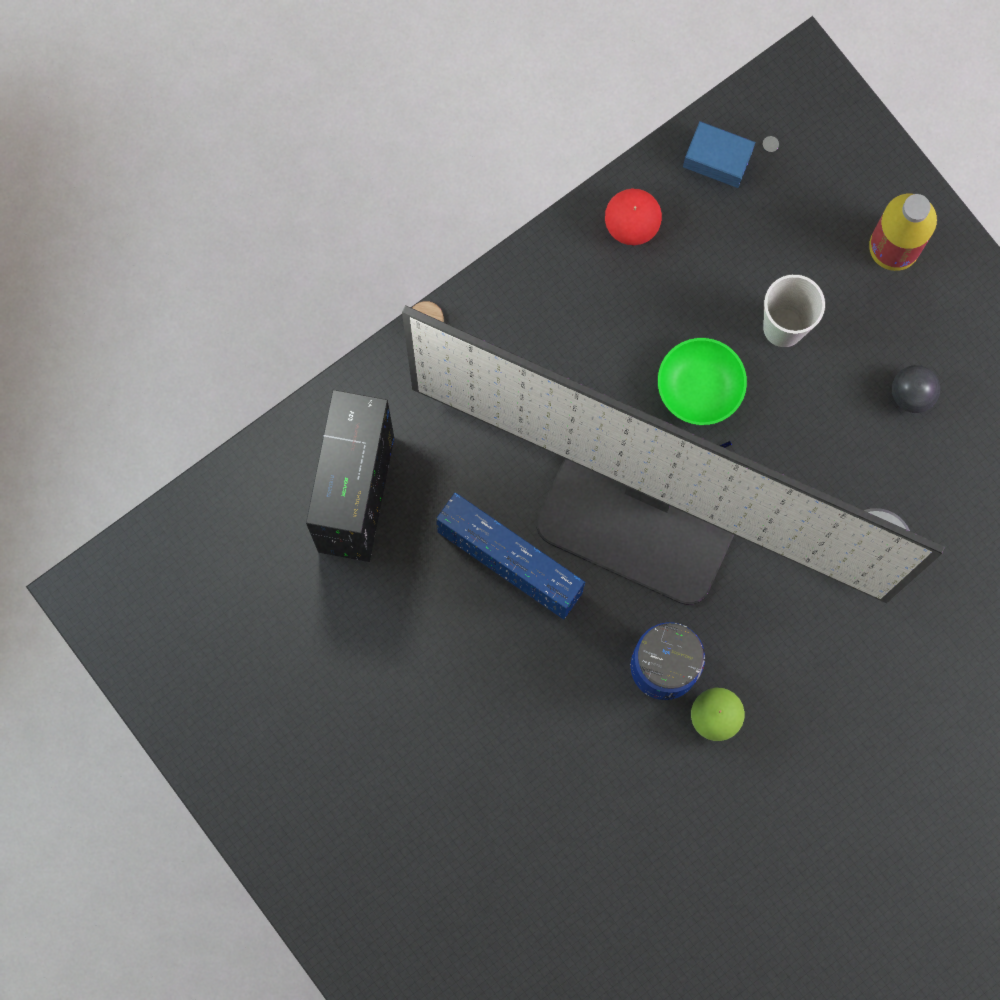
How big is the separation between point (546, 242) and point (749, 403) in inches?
12.30

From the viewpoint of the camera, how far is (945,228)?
313.4 cm

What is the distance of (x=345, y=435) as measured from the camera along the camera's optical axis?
286.9 centimetres

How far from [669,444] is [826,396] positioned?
495 mm

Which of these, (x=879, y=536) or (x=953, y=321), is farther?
(x=953, y=321)

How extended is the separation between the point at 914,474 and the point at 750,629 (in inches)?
10.68

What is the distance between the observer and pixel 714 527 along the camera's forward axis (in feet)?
10.034

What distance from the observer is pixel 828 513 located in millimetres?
2634

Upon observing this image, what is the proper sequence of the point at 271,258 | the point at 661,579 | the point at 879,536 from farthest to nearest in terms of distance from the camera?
the point at 271,258, the point at 661,579, the point at 879,536

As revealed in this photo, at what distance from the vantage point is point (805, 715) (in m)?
3.030

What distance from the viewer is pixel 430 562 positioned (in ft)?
10.039

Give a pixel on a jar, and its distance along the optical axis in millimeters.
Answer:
(667,661), 2926 millimeters

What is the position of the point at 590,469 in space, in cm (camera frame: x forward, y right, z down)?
(296.5, 10.3, -3.5)

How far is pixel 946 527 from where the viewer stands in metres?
3.070

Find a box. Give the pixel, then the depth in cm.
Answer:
[351, 475], 286.1 cm

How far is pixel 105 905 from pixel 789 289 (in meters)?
1.443

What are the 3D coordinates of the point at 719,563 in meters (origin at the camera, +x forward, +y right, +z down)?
(3.051, 0.258, 0.075)

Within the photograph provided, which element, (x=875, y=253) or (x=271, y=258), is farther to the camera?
(x=271, y=258)

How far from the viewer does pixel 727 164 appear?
3.103m
